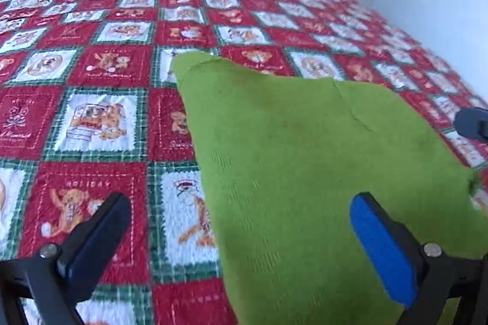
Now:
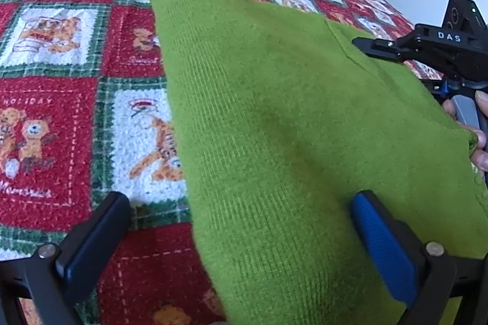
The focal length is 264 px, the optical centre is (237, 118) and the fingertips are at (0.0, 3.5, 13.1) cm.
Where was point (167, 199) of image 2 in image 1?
[209, 260]
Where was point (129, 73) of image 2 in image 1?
[172, 157]
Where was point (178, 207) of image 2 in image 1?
[216, 266]
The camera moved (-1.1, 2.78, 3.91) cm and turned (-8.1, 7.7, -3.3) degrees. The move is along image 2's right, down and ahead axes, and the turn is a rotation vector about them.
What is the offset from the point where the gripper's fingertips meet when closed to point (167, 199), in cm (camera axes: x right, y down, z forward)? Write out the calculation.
Match in image 1: (209, 260)
Lens distortion: too large to triangulate
Depth by eye: about 11.4 cm
Right of the camera: about -3.2 cm
Down from the camera: about 3.7 cm
Offset = (right, down, depth) - fingertips = (-3.2, 3.7, 11.4) - (0.0, 3.5, 13.1) = (-3.2, 0.2, -1.7) cm
Between the fingers? maybe
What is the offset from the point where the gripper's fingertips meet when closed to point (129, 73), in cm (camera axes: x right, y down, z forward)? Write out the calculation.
Match in image 1: (172, 157)
Lens distortion: too large to triangulate
Depth by eye: about 15.8 cm
Right of the camera: about -6.9 cm
Down from the camera: about -2.9 cm
Offset = (right, down, depth) - fingertips = (-6.9, -2.9, 15.8) - (0.0, 3.5, 13.1) = (-6.9, -6.4, 2.7) cm
Between the fingers? no
